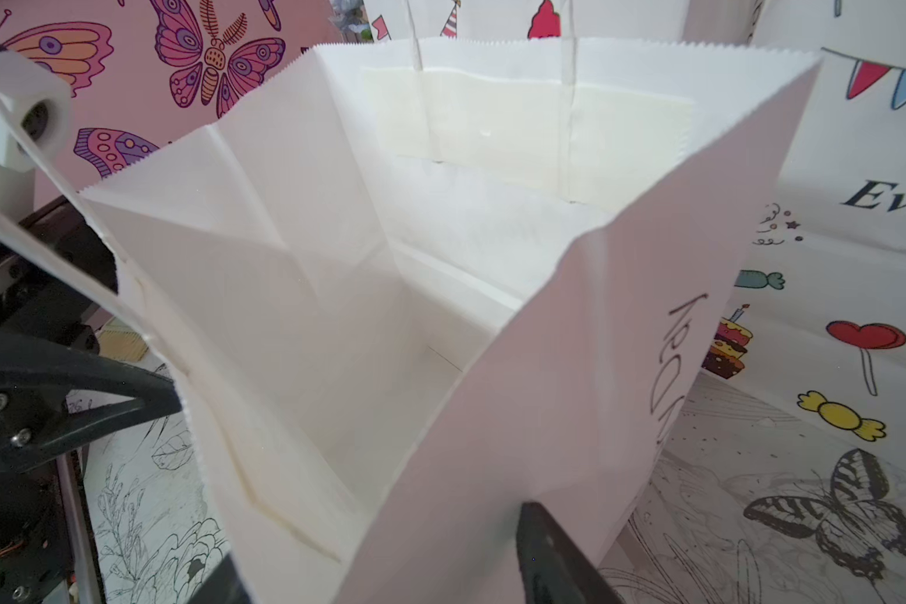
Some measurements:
1. In this wrist-cam shot, is the paper bag at (847, 324) on the left or the right side of the fingers?
Options: right | left
right
2. what's the forward distance to the paper bag at (847, 324) from the fingertips along the gripper's pointing direction
Options: 0.083 metres | 0.133 metres
0.133 metres
